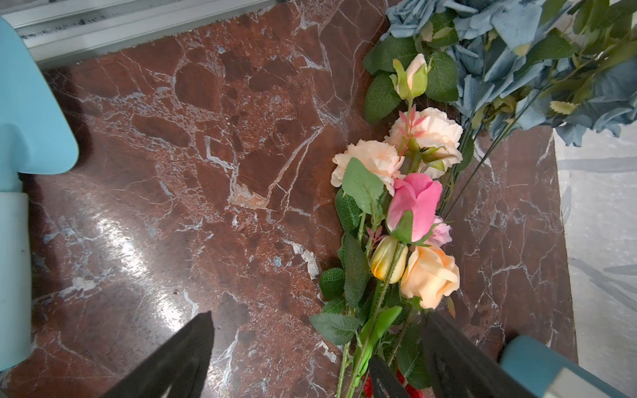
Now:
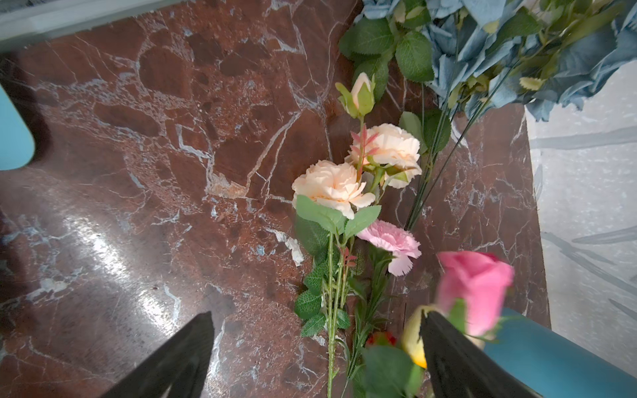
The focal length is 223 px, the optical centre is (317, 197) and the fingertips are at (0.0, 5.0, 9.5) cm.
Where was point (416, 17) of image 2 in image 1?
[443, 37]
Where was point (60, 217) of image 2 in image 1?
[95, 220]
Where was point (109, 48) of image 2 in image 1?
[150, 64]
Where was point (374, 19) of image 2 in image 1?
[400, 38]
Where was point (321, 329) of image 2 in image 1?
[333, 345]
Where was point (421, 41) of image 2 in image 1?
[446, 62]
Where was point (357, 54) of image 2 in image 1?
[381, 71]
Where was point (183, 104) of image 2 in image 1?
[213, 117]
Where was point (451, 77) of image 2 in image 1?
[476, 97]
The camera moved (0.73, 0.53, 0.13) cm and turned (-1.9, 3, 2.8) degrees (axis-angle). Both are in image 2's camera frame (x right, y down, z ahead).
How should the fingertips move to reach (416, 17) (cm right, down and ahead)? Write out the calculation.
Same point in image 1: (443, 37)
Lens distortion: small
Corrected for the turn = (443, 37) rotated by (1.9, -3, -2.8) degrees = (423, 24)
Disparity in x = 423 - 416 = 7 px, too small to triangulate
Depth ~ 19.4 cm
Right of the camera ~ 8.7 cm
Down from the camera ~ -14.8 cm
From the fingertips = (right, down, depth) - fingertips = (8.7, -14.8, 19.4) - (0.0, 5.0, 9.5) = (8.7, -19.8, 9.9) cm
Would the fingertips close on that exact spot? no
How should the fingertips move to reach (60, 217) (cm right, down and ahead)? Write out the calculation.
Same point in image 1: (95, 220)
Lens distortion: small
Corrected for the turn = (95, 220) rotated by (1.9, -3, -2.8) degrees = (73, 225)
Disparity in x = 73 - 60 = 13 px
Pixels from centre = 73 - 317 = -244 px
Depth = (focal length * move right - pixels from centre * move ahead) / disparity = (223 * 0.73 - (-244) * 0.13) / 13 = (162.79 - (-31.72)) / 13 = 194.51 / 13 = 15.0 cm
Right of the camera = (x - centre x) * depth / focal length = (60 - 317) * 15.0 / 223 = -17.3 cm
Down from the camera = (y - centre y) * depth / focal length = (217 - 197) * 15.0 / 223 = 1.3 cm
From the fingertips = (right, down, depth) - fingertips = (-17.3, 1.3, 15.0) - (0.0, 5.0, 9.5) = (-17.3, -3.7, 5.5) cm
Would the fingertips close on that exact spot? no
